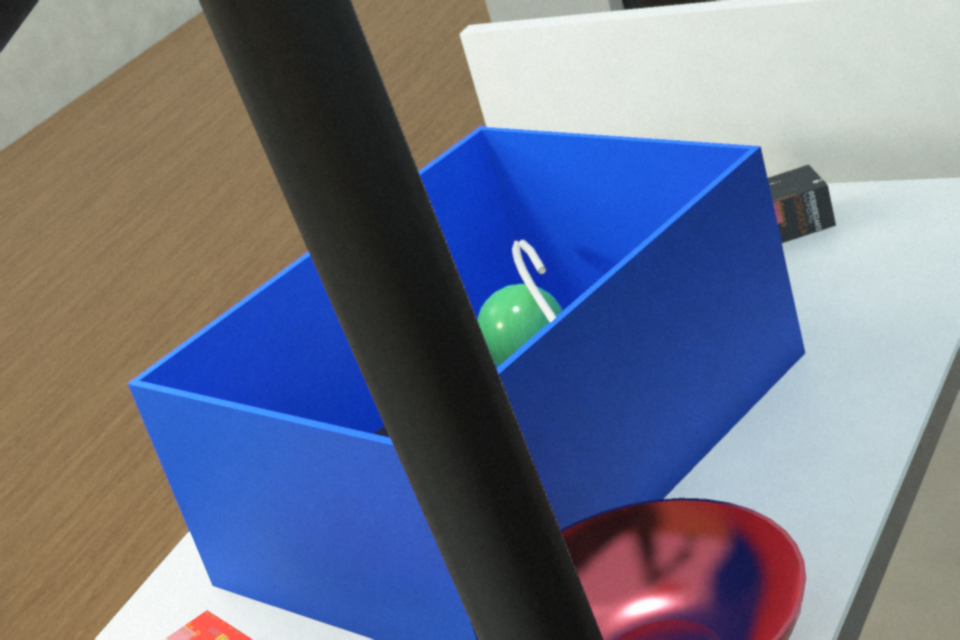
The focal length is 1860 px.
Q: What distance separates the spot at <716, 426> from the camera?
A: 4.2 feet
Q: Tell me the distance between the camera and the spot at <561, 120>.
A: 5.8 feet
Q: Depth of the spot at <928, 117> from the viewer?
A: 5.2 feet
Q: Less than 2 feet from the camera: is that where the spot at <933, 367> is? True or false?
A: false
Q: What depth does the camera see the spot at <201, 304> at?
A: 12.6 feet
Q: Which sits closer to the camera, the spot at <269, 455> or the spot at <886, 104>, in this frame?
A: the spot at <269, 455>
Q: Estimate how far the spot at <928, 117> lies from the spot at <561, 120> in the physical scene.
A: 1.1 feet
